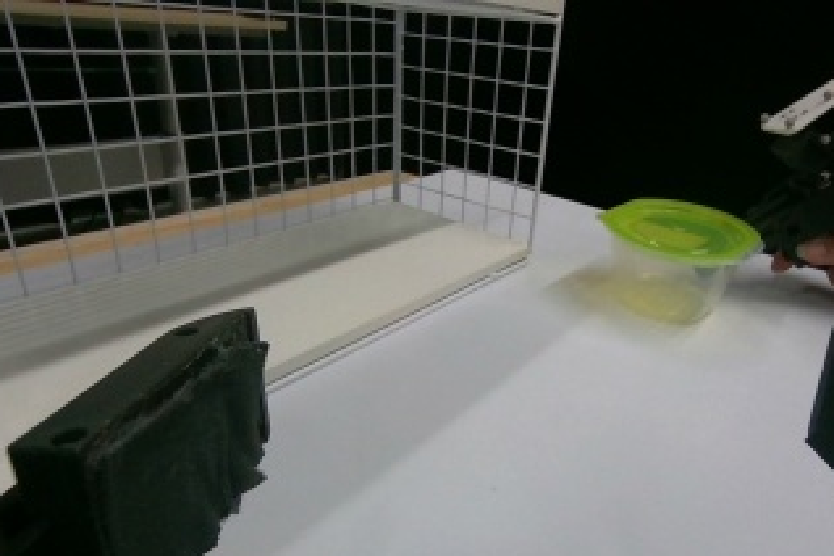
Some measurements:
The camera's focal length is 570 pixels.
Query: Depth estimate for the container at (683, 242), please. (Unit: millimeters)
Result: It's roughly 413 millimeters from the lens.
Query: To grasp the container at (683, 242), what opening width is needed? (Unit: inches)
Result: About 3.4 inches.
